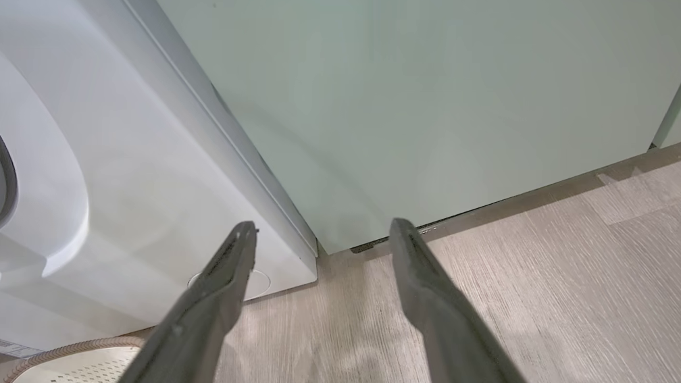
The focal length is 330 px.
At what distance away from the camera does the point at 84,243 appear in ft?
1.096

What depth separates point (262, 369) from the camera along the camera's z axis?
0.463 metres

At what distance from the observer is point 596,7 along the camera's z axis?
0.248 m

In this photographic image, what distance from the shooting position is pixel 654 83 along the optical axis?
322 millimetres

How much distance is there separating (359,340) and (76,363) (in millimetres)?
380

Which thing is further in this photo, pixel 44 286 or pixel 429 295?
pixel 44 286

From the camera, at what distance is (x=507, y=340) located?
16.02 inches

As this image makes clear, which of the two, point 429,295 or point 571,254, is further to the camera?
point 571,254

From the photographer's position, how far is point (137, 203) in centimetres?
30.2

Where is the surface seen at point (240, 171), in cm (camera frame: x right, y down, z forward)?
(-9.6, -1.8, 31.3)

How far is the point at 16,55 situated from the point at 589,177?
2.181 ft

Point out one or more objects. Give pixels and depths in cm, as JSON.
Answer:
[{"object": "pale green cabinet", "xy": [429, 68], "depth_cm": 26.0}, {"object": "washing machine", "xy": [111, 156], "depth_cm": 25.6}]

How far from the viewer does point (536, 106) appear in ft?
1.027

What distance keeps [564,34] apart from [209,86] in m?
0.284

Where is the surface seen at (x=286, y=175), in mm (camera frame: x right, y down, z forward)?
(-52, -15, 318)

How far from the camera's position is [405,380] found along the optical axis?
1.336 feet

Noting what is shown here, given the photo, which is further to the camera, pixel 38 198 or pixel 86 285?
pixel 86 285

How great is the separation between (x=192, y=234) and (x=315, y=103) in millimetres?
206
